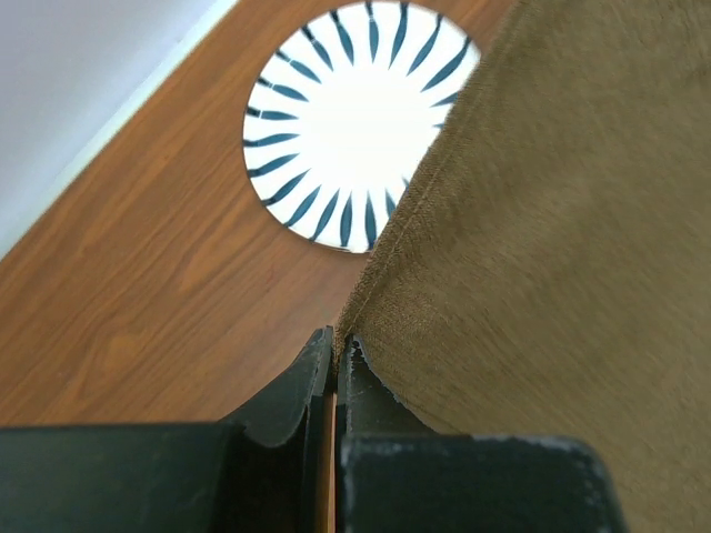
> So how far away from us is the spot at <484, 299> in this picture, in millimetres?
Approximately 184 mm.
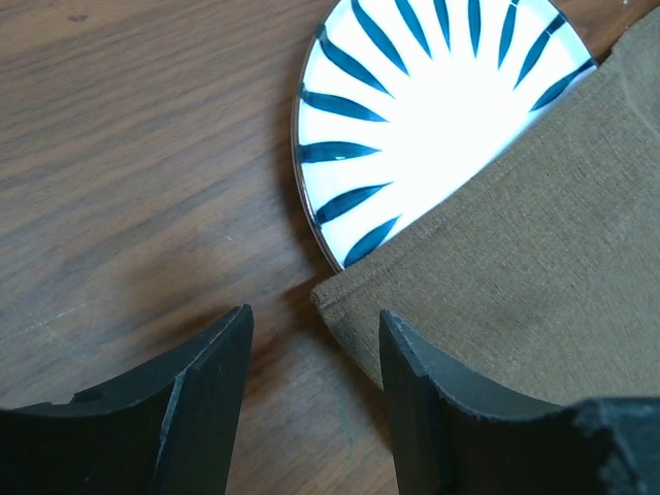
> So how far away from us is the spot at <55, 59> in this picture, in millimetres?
Approximately 151 mm.
